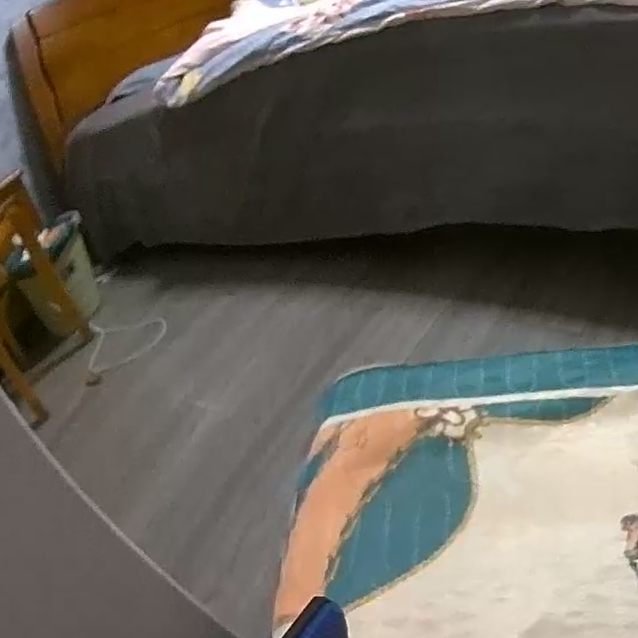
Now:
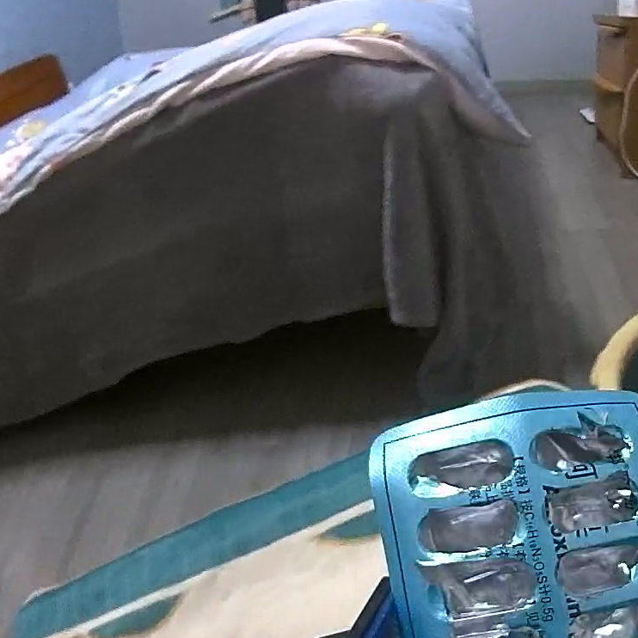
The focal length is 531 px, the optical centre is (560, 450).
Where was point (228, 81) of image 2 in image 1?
[629, 2]
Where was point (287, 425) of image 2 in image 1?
[591, 319]
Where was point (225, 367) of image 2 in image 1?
[521, 254]
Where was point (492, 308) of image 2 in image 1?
out of view
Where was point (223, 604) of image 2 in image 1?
out of view
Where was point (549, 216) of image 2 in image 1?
out of view
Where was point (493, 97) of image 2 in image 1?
out of view
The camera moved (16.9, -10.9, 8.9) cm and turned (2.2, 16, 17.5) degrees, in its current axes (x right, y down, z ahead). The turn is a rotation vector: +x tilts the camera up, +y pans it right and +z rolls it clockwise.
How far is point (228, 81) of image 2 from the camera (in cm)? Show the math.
In image 1: (629, 2)
Lens distortion: too large to triangulate
Depth ≈ 42.7 cm
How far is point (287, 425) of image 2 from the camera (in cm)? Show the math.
In image 1: (591, 319)
Lens distortion: too large to triangulate
Depth ≈ 71.3 cm
